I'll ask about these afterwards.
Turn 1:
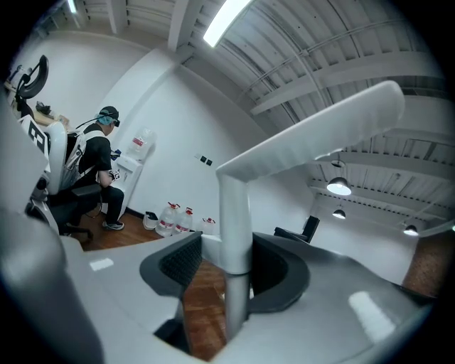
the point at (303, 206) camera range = 3.7 meters.
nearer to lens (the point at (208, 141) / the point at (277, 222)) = The point at (208, 141).
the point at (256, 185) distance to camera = 2.4 meters.
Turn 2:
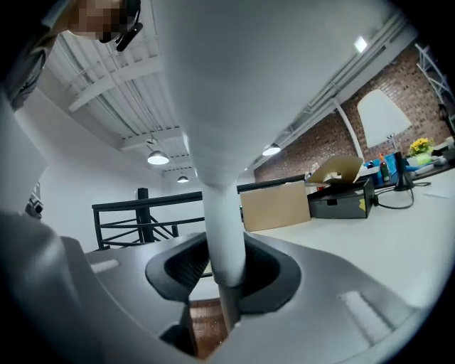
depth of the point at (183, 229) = 4.8 meters.
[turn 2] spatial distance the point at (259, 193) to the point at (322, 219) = 0.2 meters.
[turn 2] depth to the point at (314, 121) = 2.3 meters.
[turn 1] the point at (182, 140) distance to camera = 1.6 meters.
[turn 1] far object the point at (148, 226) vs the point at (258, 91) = The point at (258, 91).
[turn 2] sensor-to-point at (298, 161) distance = 3.3 meters.
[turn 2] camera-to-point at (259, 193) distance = 0.3 meters.
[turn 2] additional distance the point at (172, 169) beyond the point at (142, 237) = 4.3 meters.
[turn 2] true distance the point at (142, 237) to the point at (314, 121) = 4.8 meters.
